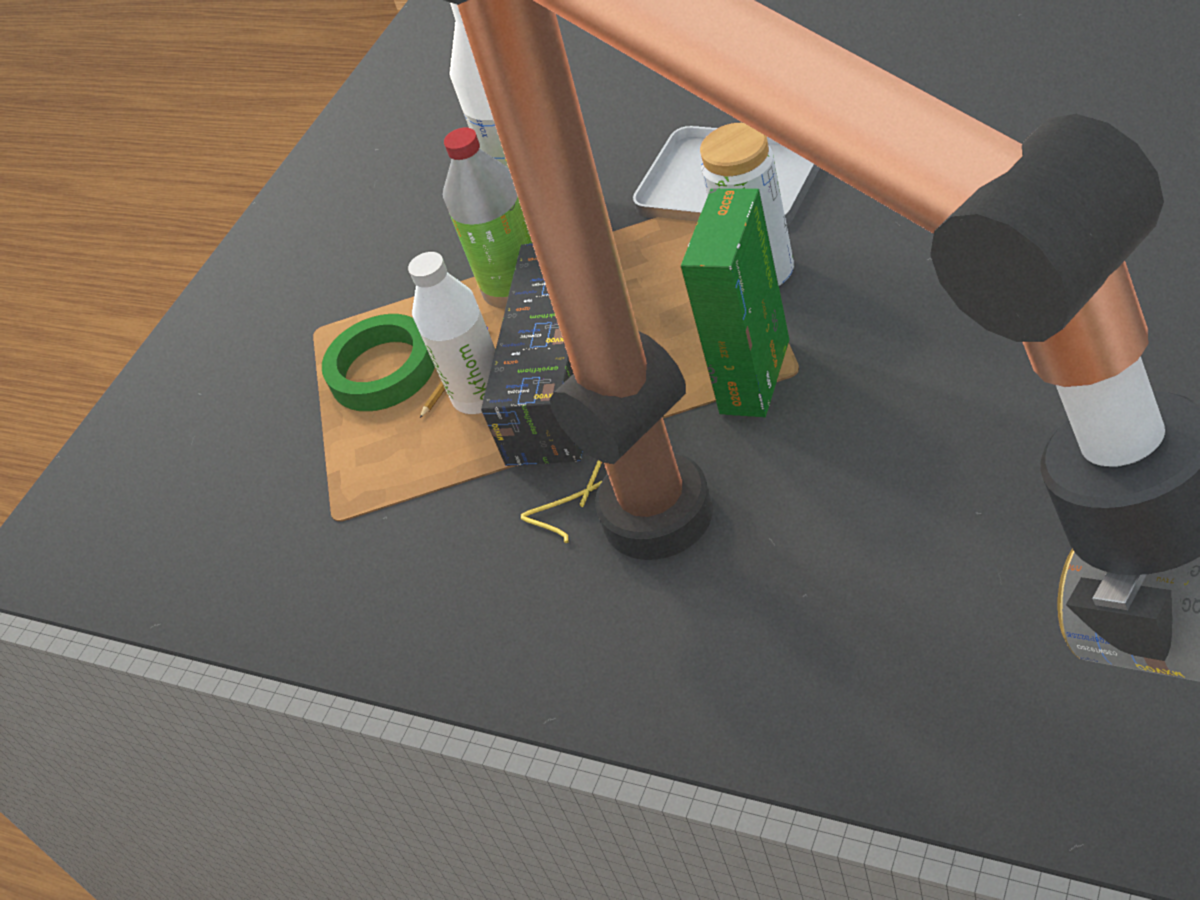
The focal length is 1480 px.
How far is the box @ x=736, y=301 from the bottle @ x=452, y=331?
0.26 meters.
distance the spot at x=686, y=534 and the spot at x=758, y=159
0.33 meters.
the spot at x=686, y=534 vs the spot at x=892, y=777, which is further away
The spot at x=686, y=534.
Can you tell if the bottle @ x=452, y=331 is closer to the camera than the spot at x=1052, y=585? True or false?
False.
How much distance separates the camera from the box @ x=736, y=301?
1.16 meters.
Which object, the spot at x=682, y=98 or the spot at x=879, y=256, has more distance to the camera?
The spot at x=682, y=98.
